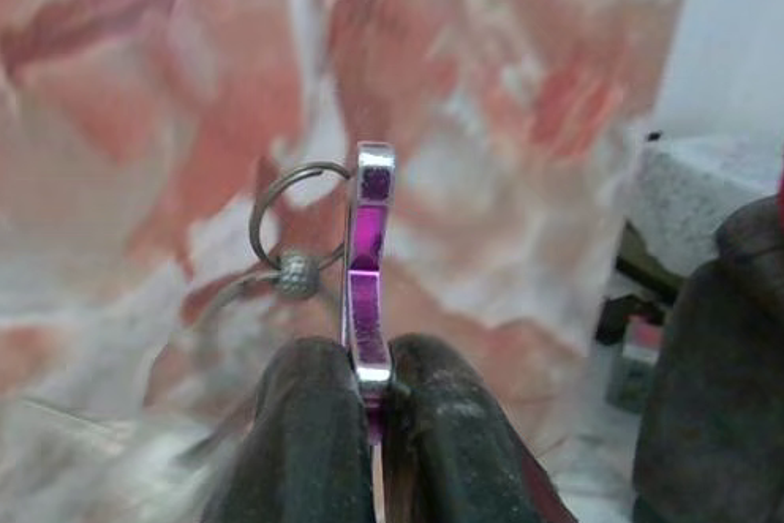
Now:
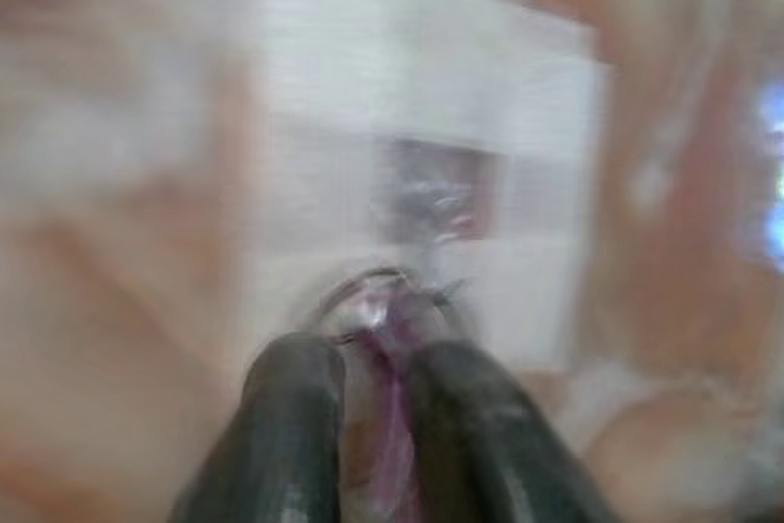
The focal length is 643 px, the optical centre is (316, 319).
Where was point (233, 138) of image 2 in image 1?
out of view
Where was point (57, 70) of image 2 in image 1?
out of view
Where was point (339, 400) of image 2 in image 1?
on the gripper
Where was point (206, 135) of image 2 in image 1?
out of view
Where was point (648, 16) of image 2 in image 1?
out of view
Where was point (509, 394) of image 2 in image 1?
on the gripper
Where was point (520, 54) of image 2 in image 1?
out of view
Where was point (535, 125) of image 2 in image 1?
out of view
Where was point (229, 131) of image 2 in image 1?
out of view
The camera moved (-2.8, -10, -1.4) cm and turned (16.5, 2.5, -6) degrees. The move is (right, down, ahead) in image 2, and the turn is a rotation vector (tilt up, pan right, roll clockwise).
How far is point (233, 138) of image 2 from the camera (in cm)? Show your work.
Same point in image 1: out of view, so can't triangulate
Depth by eye ≈ 12.2 cm
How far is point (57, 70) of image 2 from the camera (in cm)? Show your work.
Same point in image 1: out of view, so can't triangulate
Depth by eye ≈ 10.6 cm
